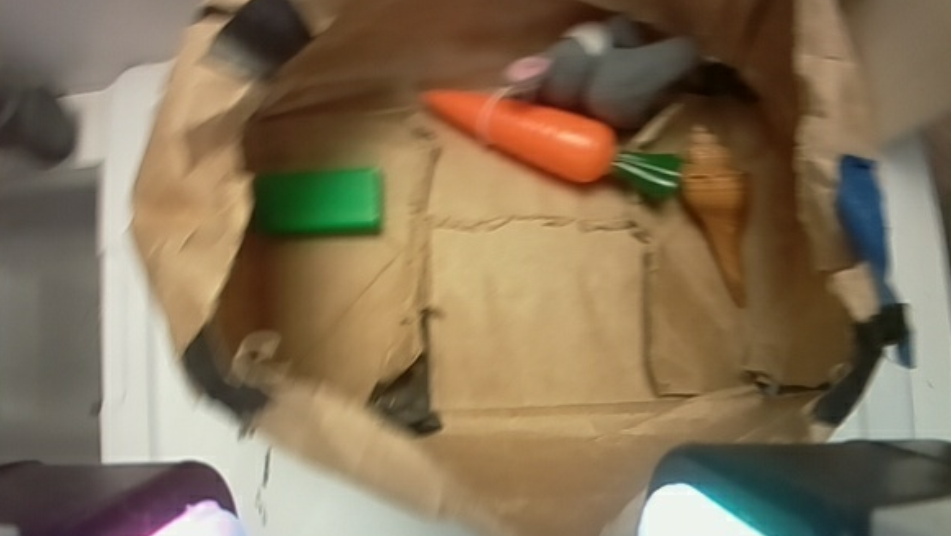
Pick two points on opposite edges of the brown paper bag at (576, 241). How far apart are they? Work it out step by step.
Physical size ≈ 22.8 cm
Edges: (138, 241), (845, 241)
Size in pixels = 845 - 138 = 707 px
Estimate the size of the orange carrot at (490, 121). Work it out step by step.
Physical size ≈ 9.6 cm
Edges: (424, 101), (613, 160)
Size in pixels = √((613 - 424)² + (160 - 101)²) = 198 px
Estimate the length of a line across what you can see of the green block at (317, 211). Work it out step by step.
Physical size ≈ 3.1 cm
Edges: (316, 172), (319, 235)
Size in pixels = √((319 - 316)² + (235 - 172)²) = 63 px
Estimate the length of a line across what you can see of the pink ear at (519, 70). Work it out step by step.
Physical size ≈ 2.0 cm
Edges: (504, 70), (549, 70)
Size in pixels = 549 - 504 = 45 px
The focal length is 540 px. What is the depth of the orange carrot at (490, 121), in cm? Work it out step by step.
Distance = focal length · physical size / size in pixels = 540 · 9.6 / 198 = 26.2 cm
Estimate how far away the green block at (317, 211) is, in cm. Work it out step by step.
Distance = focal length · physical size / size in pixels = 540 · 3.1 / 63 = 26.6 cm
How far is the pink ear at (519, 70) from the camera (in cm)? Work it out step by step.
Distance = focal length · physical size / size in pixels = 540 · 2.0 / 45 = 24.0 cm
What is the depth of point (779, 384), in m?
0.240
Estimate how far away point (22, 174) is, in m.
0.310
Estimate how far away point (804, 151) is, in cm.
16.6
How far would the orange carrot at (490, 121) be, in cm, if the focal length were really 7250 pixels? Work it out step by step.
Distance = focal length · physical size / size in pixels = 7250 · 9.6 / 198 = 351.5 cm
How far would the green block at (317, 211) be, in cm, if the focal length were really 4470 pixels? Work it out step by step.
Distance = focal length · physical size / size in pixels = 4470 · 3.1 / 63 = 220.0 cm
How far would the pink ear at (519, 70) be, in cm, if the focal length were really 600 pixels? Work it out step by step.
Distance = focal length · physical size / size in pixels = 600 · 2.0 / 45 = 26.7 cm
